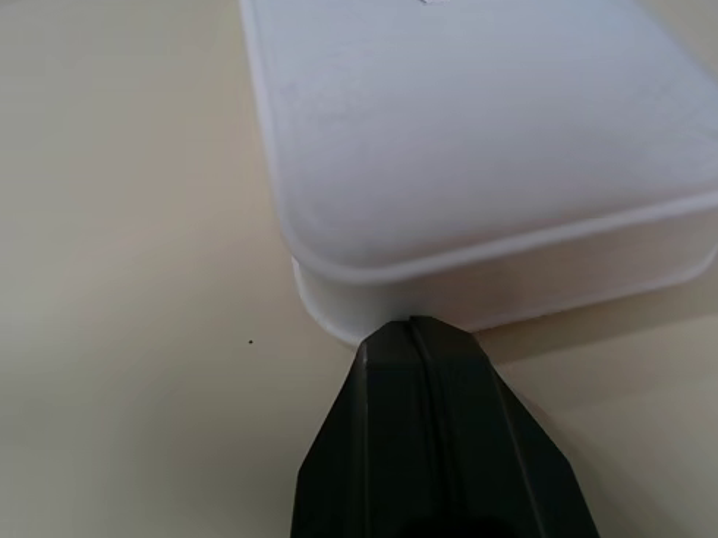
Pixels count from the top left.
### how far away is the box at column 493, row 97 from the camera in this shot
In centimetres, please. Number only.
9.5

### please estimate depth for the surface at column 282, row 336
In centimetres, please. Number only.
10.7

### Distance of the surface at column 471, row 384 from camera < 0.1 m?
Yes.

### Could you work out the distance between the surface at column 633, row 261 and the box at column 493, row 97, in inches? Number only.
1.4

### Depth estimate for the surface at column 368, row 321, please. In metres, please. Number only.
0.091

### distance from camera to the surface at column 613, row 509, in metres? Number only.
0.084

